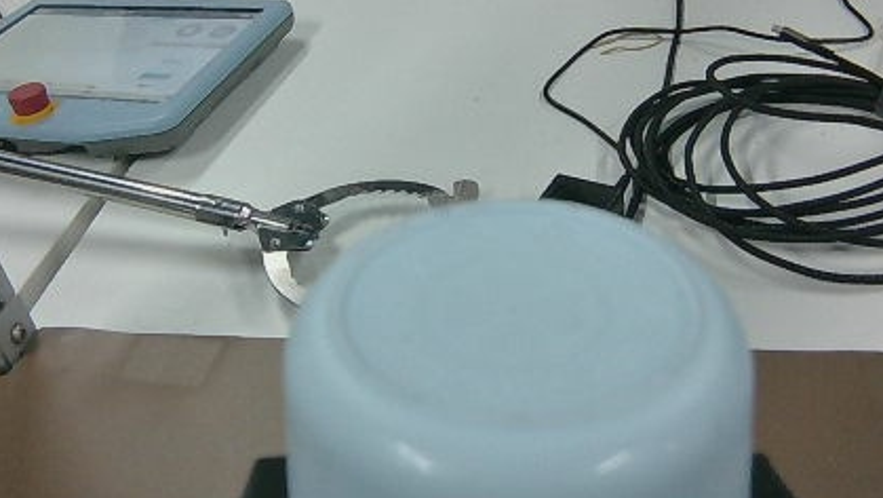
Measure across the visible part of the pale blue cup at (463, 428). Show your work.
Actual size ≈ 5.4 cm
Edge pixels: (287, 428), (753, 428)
Size in the image = 753 - 287 = 466 px
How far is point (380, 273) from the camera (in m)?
0.125
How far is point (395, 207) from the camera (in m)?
0.652
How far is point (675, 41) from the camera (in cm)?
78.1
